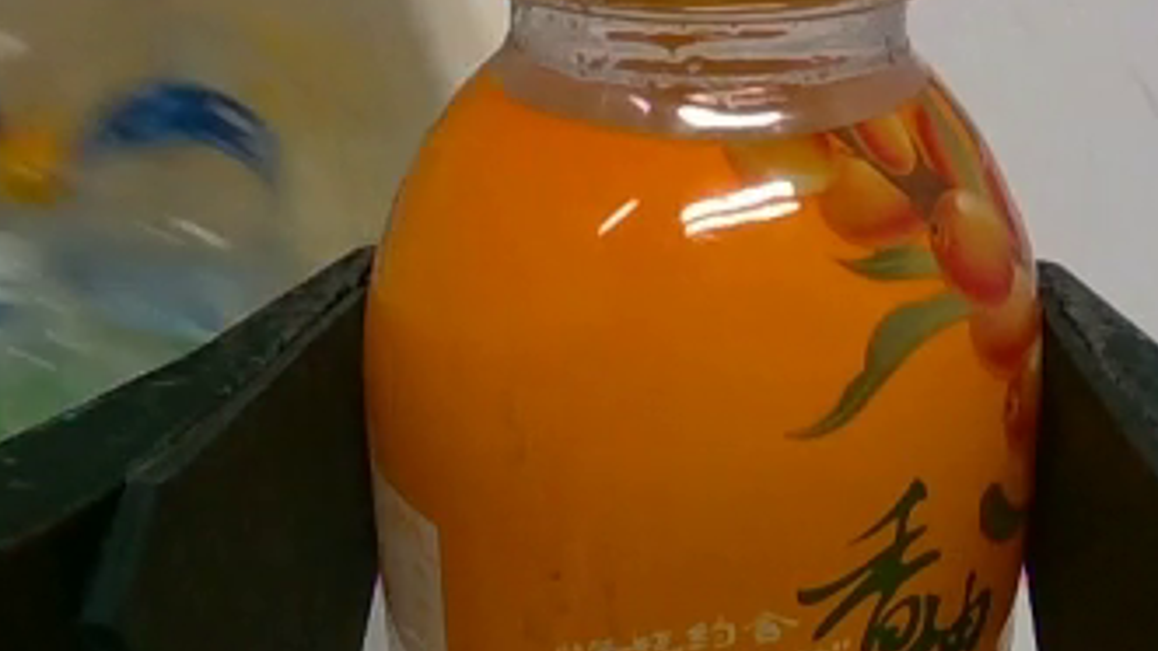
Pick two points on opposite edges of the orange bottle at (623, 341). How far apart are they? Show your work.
Real size: about 5.6 cm
Edges: (369, 341), (1040, 341)
Size in the image = 1040 - 369 = 671 px
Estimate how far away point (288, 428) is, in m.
0.11
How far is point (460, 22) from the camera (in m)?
0.27
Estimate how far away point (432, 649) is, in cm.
11.4
